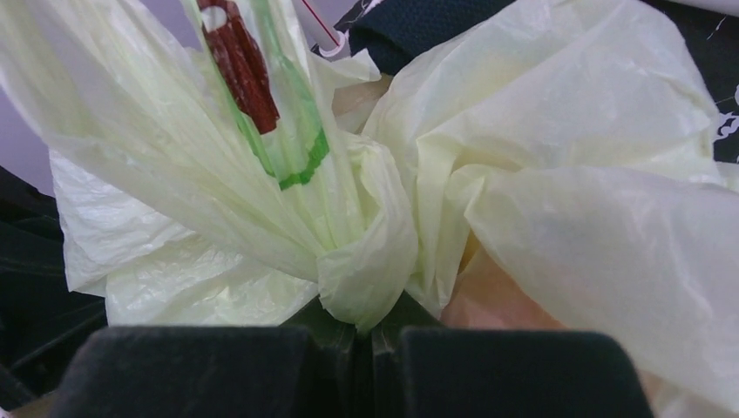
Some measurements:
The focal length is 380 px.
How far away does the spot at pixel (719, 80) sit from the point where this was shot?
a) 64.8 cm
b) 30.2 cm
c) 20.6 cm
d) 44.2 cm
=> b
Between the spot at pixel (166, 333) and the spot at pixel (719, 80), how far is it?
a) 70.6 cm
b) 41.9 cm
c) 118.8 cm
=> b
What is the distance between the camera and the spot at pixel (159, 335)?
a) 7.2 cm
b) 3.4 cm
c) 15.4 cm
d) 33.0 cm
=> b
